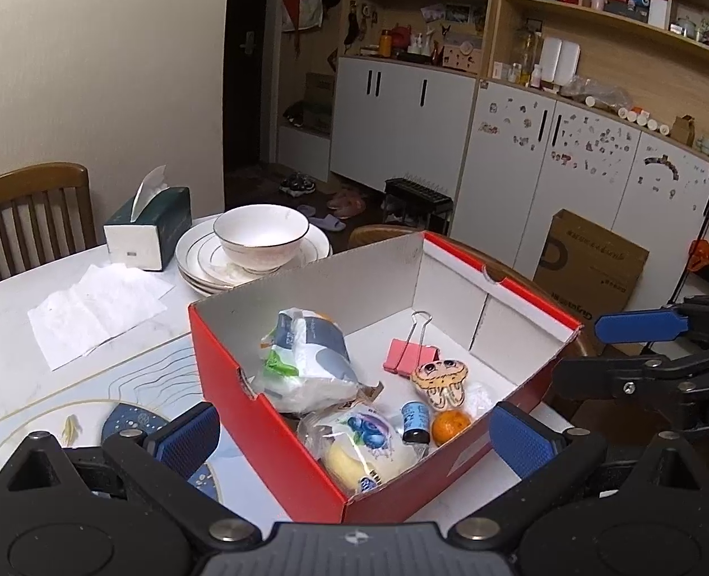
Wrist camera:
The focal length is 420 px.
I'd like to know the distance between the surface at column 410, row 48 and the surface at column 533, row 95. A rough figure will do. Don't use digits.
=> one hundred centimetres
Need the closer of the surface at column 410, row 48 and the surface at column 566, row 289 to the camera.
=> the surface at column 566, row 289
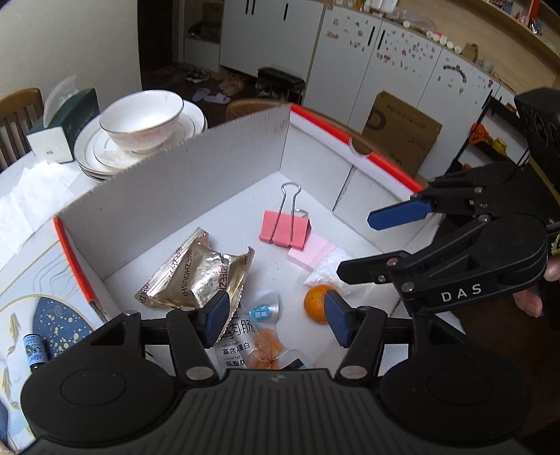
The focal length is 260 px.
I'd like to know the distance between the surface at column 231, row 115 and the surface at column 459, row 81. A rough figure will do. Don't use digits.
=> one hundred forty-five centimetres
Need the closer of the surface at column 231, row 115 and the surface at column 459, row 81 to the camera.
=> the surface at column 231, row 115
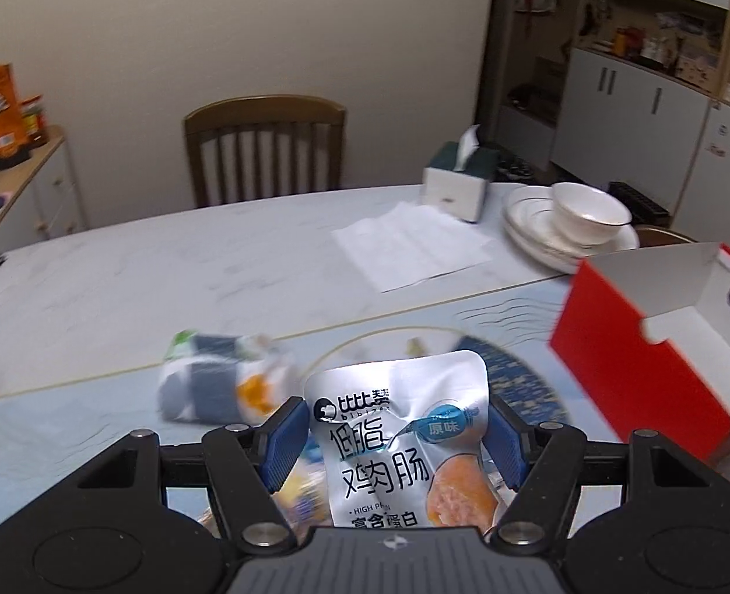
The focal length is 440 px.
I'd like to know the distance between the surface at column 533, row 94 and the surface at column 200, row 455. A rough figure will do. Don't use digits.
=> three hundred eleven centimetres
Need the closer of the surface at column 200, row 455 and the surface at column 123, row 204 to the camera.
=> the surface at column 200, row 455
